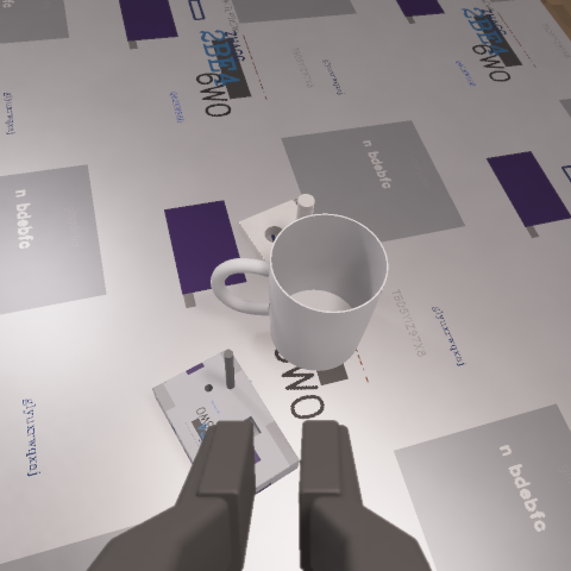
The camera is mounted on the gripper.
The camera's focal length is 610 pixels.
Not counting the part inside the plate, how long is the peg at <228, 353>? Roughly 52 millimeters
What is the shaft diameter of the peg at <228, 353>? Roughly 6 millimeters
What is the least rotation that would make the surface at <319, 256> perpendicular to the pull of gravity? Roughly 88 deg
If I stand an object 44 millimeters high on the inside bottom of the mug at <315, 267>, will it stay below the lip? Yes
